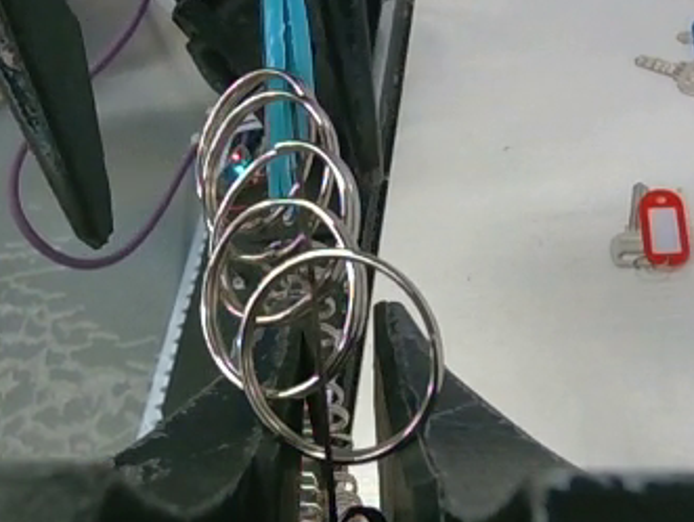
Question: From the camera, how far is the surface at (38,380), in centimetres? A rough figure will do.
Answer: 56 centimetres

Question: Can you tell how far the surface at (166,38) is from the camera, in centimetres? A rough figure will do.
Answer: 73 centimetres

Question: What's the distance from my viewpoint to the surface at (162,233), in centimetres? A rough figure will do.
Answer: 59 centimetres

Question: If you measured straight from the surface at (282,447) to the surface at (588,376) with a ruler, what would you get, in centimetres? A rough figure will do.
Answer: 34 centimetres

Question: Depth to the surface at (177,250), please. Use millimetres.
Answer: 574 millimetres

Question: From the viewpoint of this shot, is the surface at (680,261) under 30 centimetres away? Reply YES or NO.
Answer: NO

